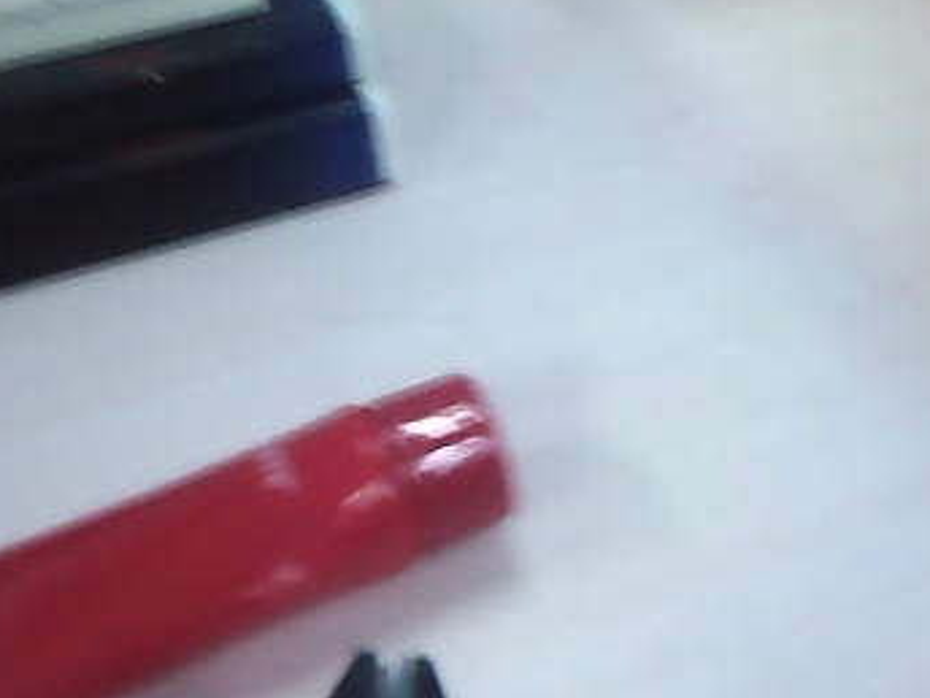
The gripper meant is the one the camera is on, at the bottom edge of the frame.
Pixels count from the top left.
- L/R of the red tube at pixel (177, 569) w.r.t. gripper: left
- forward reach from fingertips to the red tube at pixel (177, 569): 98 millimeters
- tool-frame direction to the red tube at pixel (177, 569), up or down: down
